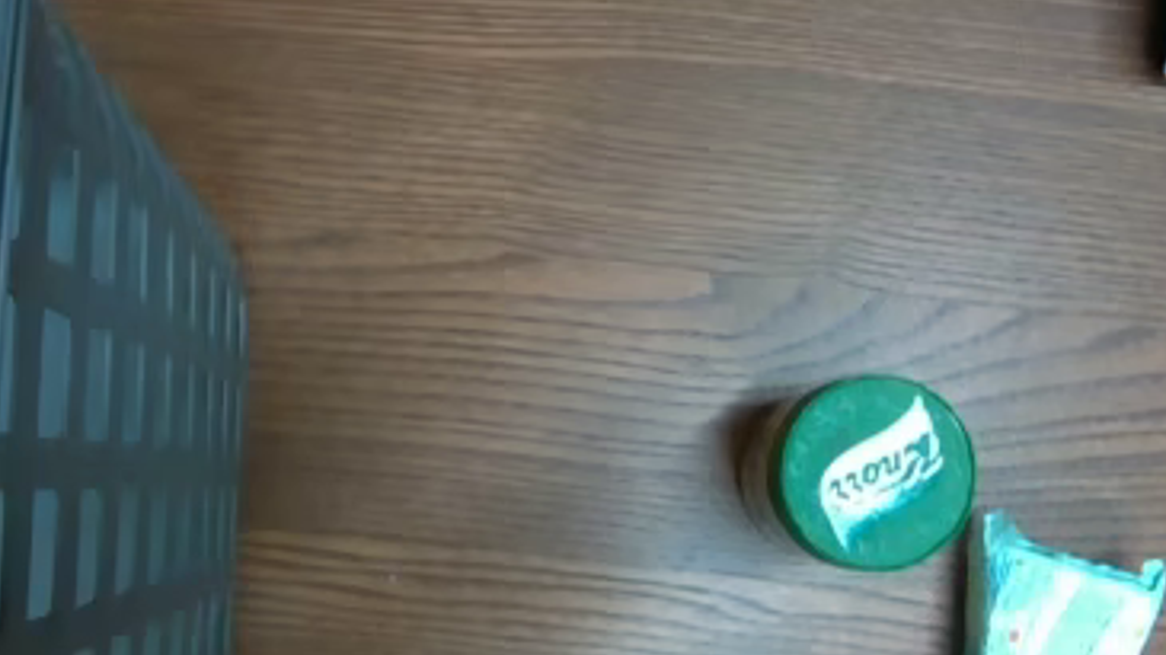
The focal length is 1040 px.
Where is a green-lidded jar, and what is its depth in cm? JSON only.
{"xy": [857, 464], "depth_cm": 33.5}
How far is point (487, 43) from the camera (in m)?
0.43
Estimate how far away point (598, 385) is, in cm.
42.4
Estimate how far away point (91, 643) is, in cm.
23.1
